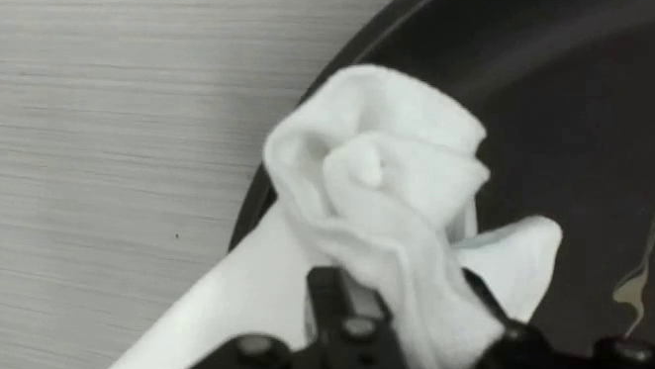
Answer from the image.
* **the spot at pixel <601, 310> rearward offset from the spot at pixel <343, 312> (cm):** 11.7
* **foreground pick, the spot at pixel <380, 175> vs the spot at pixel <505, 128>:** spot at pixel <380, 175>
* **the white towel seen at <402, 185> distance from viewpoint (cm):** 16.5
* **depth of the spot at pixel <155, 234> (cm):** 30.3
* **lens-to-spot at pixel <173, 88> distance (cm):** 28.1
